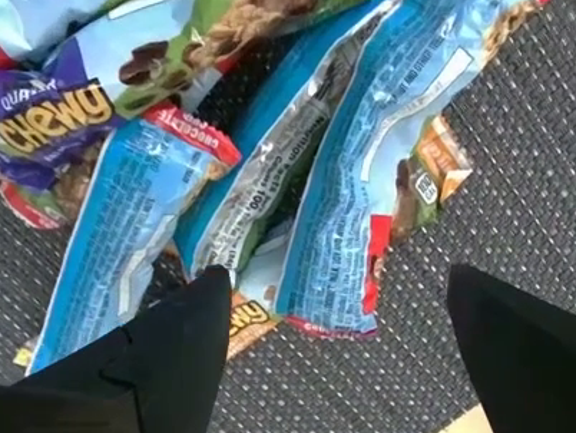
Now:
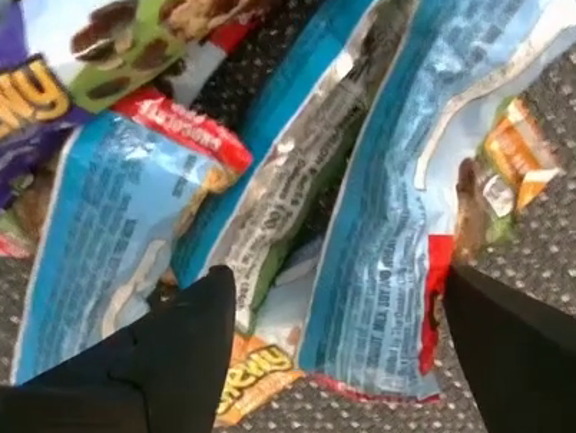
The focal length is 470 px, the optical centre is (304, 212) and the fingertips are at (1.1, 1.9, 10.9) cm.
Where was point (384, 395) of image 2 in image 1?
[337, 329]
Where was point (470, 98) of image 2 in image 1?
[400, 117]
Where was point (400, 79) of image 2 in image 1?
[350, 103]
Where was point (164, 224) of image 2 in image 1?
[174, 203]
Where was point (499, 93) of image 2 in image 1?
[421, 114]
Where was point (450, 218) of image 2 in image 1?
[389, 203]
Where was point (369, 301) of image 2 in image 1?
[326, 260]
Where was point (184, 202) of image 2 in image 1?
[190, 187]
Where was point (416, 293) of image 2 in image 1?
[360, 255]
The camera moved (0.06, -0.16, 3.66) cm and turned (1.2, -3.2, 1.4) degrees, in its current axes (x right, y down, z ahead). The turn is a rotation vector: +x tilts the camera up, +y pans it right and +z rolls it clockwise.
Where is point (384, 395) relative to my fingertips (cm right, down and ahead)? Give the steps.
Match in image 1: (337, 329)
Lens distortion: small
Corrected for the turn = (337, 329) rotated by (-1.2, 3.2, -1.4) degrees = (367, 339)
Disparity in y = 339 - 395 = -56 px
Pixels from centre = 339 - 212 = 127 px
Depth = (focal length · move down - pixels from centre · move ahead) / disparity = (470 · (-0.16) - 127 · 3.66) / (-56) = (-75.2 - 464.82) / (-56) = -540.02 / (-56) = 9.6 cm
Right of the camera = (x - centre x) · depth / focal length = (384 - 304) · 9.6 / 470 = 1.6 cm
Down from the camera = (y - centre y) · depth / focal length = (395 - 212) · 9.6 / 470 = 3.7 cm
From the fingertips = (right, down, depth) - fingertips = (1.6, 3.7, 9.6) - (1.1, 1.9, 10.9) = (0.5, 1.8, -1.3) cm
Between the fingers? maybe
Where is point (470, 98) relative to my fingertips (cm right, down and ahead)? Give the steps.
Match in image 1: (400, 117)
Lens distortion: small
Corrected for the turn = (400, 117) rotated by (-1.2, 3.2, -1.4) degrees = (425, 123)
Disparity in x = 425 - 470 = -45 px
Pixels from centre = 425 - 304 = 121 px
Depth = (focal length · move right - pixels from centre · move ahead) / disparity = (470 · 0.06 - 121 · 3.66) / (-45) = (28.2 - 442.86) / (-45) = -414.66 / (-45) = 9.2 cm
Right of the camera = (x - centre x) · depth / focal length = (470 - 304) · 9.2 / 470 = 3.2 cm
Down from the camera = (y - centre y) · depth / focal length = (98 - 212) · 9.2 / 470 = -2.2 cm
From the fingertips = (right, down, depth) - fingertips = (3.2, -2.2, 9.2) - (1.1, 1.9, 10.9) = (2.1, -4.1, -1.7) cm
Between the fingers? no
